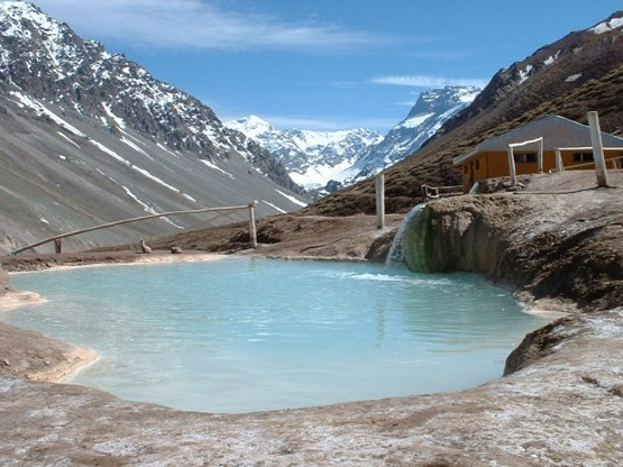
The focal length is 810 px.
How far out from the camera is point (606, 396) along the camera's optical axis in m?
5.37

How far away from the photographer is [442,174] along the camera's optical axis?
66367 millimetres

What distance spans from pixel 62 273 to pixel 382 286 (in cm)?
1189

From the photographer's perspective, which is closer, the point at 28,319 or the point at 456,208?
the point at 28,319

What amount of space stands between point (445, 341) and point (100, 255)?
2061cm

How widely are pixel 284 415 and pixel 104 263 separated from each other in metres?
24.1

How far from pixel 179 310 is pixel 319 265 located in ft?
35.2

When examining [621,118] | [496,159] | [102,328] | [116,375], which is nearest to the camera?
[116,375]

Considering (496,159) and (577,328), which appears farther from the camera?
(496,159)

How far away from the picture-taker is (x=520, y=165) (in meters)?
36.1

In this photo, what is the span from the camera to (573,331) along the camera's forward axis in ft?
25.3

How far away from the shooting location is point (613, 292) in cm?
1128

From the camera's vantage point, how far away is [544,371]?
20.3ft

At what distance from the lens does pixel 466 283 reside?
59.1ft

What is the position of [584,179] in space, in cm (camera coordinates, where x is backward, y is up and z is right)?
(-2103, 142, 712)

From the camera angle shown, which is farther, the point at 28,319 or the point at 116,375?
the point at 28,319

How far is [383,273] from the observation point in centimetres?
2192

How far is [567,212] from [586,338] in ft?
32.3

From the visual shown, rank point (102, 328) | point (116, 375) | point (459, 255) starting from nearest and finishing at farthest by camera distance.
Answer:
point (116, 375), point (102, 328), point (459, 255)

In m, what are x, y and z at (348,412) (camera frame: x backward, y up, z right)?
(-5.45, -1.21, 0.25)

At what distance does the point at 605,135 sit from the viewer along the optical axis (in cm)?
3477

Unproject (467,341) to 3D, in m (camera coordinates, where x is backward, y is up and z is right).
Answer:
(-10.74, -1.44, 2.08)

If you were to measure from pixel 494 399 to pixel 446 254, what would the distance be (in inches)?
618
